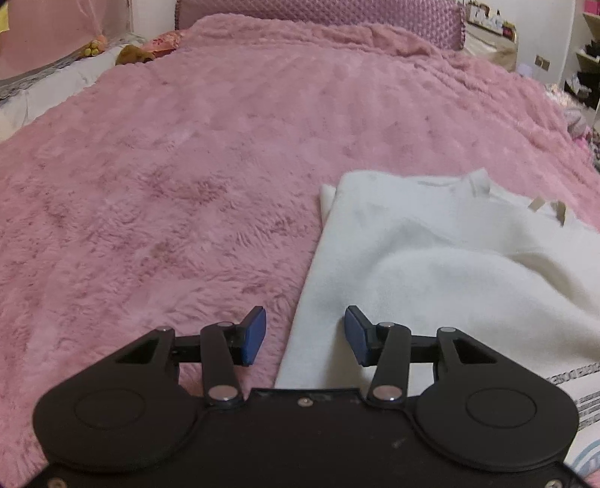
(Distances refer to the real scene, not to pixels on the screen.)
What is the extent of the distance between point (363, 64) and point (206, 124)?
29.57 inches

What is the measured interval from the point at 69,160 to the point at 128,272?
0.295 meters

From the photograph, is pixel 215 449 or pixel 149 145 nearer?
pixel 215 449

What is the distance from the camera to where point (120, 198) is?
9.38 inches

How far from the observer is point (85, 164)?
0.956 feet

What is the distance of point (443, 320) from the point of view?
0.152 m

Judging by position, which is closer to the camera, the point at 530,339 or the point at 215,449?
the point at 215,449

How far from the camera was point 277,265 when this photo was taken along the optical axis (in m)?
0.196

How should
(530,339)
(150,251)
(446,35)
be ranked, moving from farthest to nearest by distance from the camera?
(446,35), (150,251), (530,339)

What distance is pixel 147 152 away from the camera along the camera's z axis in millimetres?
300

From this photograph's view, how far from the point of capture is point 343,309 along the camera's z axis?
0.167 meters

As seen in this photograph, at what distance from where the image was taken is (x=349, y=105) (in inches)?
17.39

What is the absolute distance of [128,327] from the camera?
0.147 metres

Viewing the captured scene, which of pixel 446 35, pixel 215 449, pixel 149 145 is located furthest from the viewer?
pixel 446 35

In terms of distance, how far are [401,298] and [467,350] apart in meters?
0.083

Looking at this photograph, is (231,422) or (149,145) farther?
(149,145)

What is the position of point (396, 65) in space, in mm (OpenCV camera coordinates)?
(362, -712, 921)

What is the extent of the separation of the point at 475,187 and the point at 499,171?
122 millimetres

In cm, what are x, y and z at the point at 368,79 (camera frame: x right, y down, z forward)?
(16.0, -41.7, 61.8)

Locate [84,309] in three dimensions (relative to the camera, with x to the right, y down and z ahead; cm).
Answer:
(-15.7, 4.6, 15.1)

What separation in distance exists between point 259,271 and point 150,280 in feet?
0.259

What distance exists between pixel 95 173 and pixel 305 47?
41.40 inches

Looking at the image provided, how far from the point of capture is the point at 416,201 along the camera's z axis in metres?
0.235
